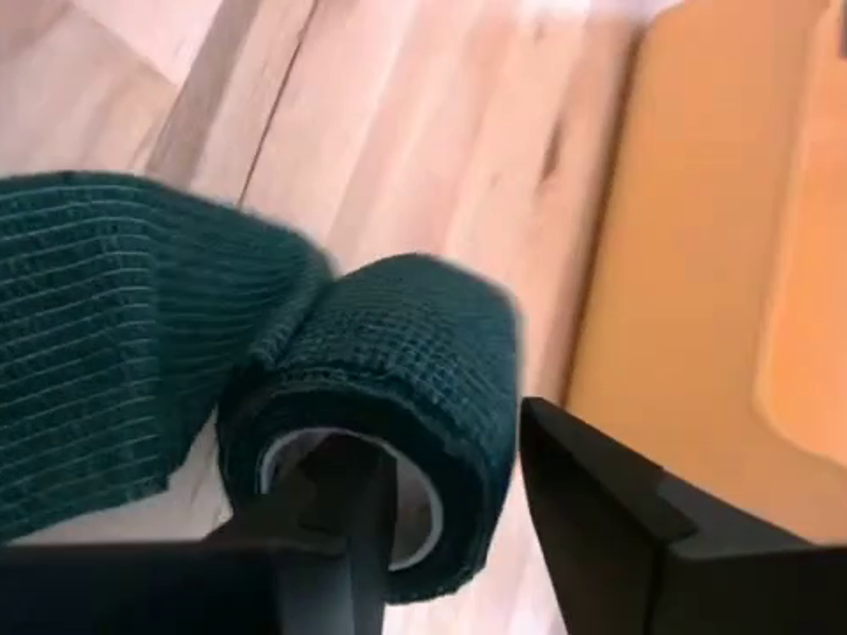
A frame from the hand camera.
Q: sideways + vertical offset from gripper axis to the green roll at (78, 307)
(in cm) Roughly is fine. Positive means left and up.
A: [6, 3]
